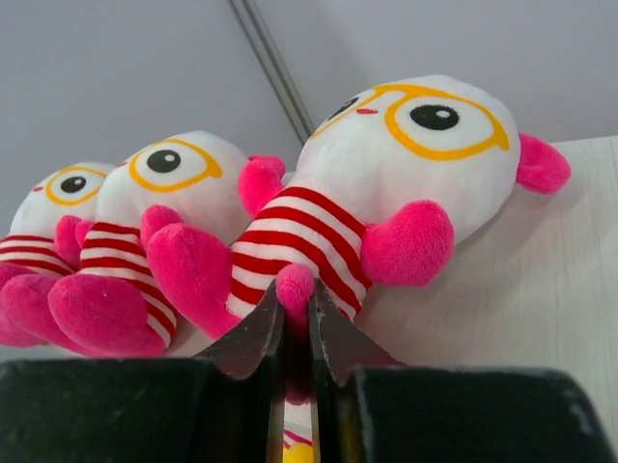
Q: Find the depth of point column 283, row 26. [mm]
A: 562
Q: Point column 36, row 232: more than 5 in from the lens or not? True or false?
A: true
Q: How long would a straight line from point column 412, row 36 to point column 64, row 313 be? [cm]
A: 39.4
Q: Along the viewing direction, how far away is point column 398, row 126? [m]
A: 0.168
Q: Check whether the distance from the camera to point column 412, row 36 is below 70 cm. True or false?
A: true
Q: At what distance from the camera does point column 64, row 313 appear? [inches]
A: 7.0
